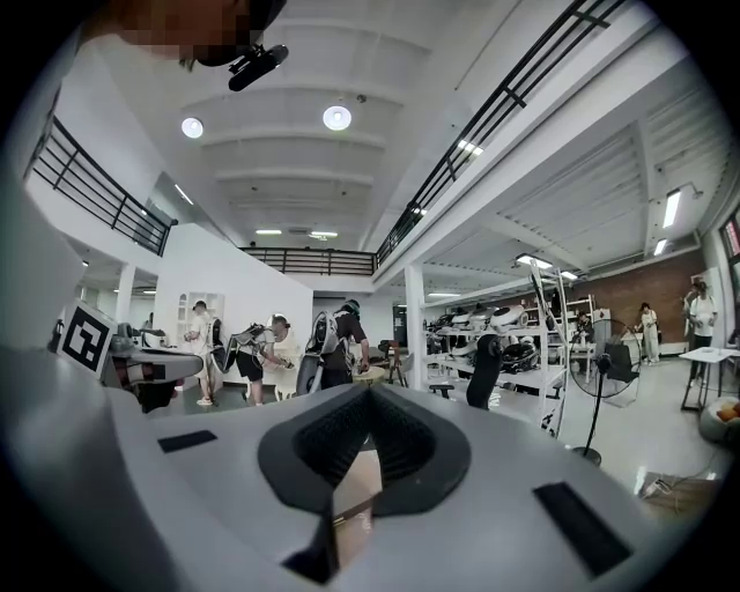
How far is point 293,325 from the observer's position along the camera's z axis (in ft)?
11.034

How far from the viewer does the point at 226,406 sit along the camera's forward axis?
201.0cm

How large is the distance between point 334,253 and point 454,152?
4247 mm

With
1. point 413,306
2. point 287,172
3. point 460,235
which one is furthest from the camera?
point 287,172

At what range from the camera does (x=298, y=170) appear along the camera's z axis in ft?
15.242

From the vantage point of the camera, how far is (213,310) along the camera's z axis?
9.134ft

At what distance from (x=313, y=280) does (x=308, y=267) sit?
0.509 m

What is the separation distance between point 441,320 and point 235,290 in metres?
3.891

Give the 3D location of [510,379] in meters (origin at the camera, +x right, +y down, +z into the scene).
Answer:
(1.270, 0.740, 1.268)

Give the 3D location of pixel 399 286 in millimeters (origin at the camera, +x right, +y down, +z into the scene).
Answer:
(894, -400, 5503)

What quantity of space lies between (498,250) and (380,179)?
409.2cm

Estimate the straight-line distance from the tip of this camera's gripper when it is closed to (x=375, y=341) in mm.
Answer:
6263

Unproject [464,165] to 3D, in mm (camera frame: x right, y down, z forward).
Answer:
(1303, -1867, 1940)

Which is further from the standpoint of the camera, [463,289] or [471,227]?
[463,289]

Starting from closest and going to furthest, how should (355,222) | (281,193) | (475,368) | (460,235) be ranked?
(475,368) < (460,235) < (281,193) < (355,222)

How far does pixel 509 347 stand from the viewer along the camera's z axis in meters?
1.481

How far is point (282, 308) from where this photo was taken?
3.346 meters

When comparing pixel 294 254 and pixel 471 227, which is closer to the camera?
pixel 471 227

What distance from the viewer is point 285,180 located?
4.940m

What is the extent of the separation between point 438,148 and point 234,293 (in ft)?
20.524

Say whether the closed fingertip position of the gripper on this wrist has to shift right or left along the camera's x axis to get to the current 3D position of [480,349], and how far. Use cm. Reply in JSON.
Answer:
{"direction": "right", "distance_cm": 96.8}

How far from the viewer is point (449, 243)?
2272mm

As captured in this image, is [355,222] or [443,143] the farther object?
[355,222]

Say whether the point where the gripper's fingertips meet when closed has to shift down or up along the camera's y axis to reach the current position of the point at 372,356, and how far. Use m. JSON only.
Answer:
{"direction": "down", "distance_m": 1.280}

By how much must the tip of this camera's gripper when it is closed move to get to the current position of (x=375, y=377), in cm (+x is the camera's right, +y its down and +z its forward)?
(5.0, 81.0, 171.9)

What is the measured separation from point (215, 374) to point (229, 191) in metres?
6.275

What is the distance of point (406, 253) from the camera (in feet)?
10.432
